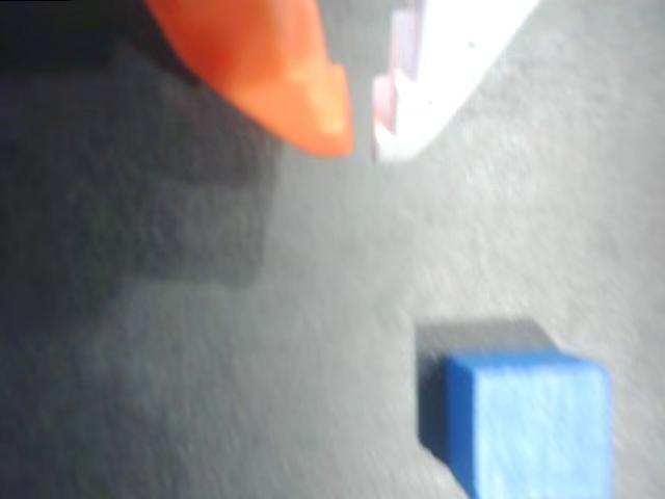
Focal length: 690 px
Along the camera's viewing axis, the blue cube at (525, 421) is 12.8 cm out.
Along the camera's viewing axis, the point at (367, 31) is 14.2 cm out.
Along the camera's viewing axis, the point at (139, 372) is 14.0 cm out.
